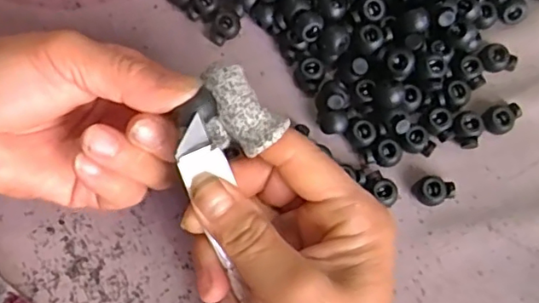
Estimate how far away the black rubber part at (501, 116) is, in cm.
30.2
